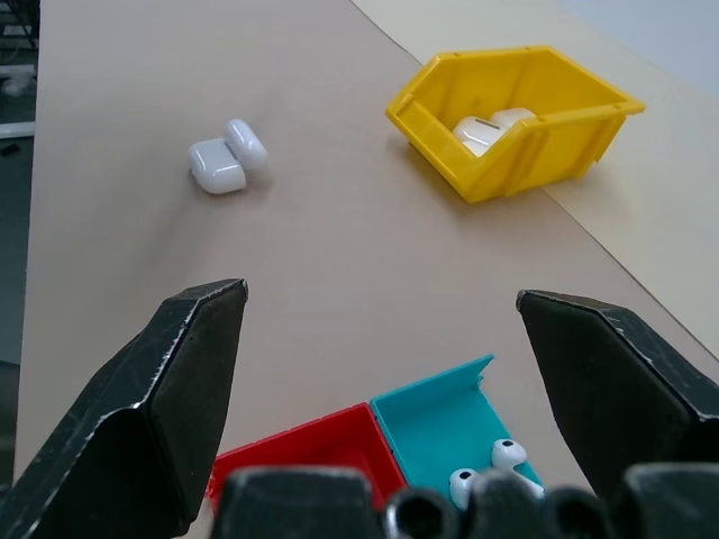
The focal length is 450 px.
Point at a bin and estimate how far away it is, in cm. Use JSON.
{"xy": [517, 153], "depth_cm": 31.0}
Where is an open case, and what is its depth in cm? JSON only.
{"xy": [229, 157], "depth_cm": 31.2}
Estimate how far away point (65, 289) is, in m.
0.244
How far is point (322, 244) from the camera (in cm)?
29.5
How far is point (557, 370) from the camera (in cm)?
8.5
